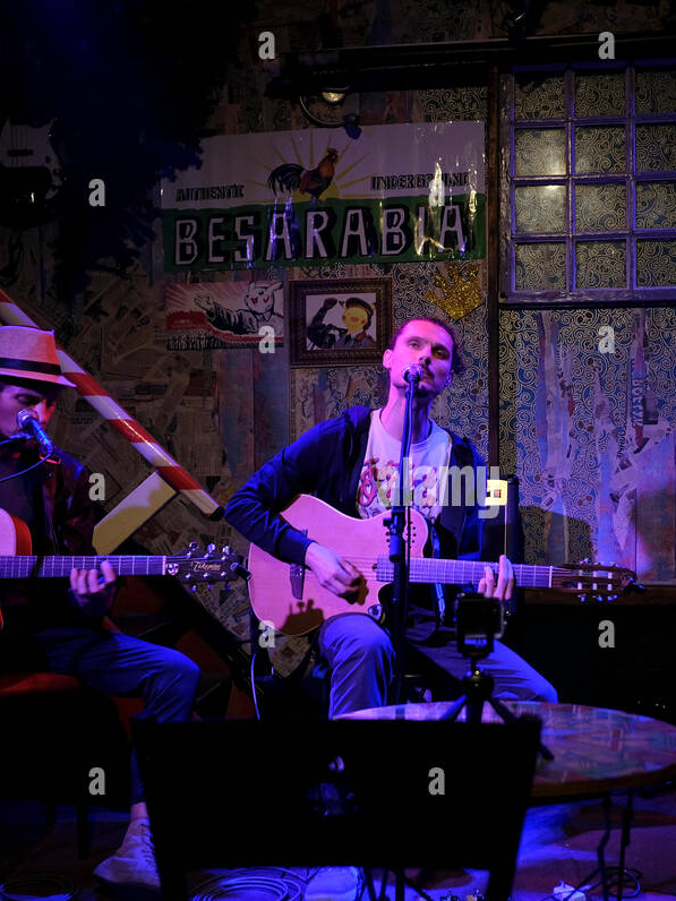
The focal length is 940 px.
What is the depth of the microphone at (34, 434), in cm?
357.0
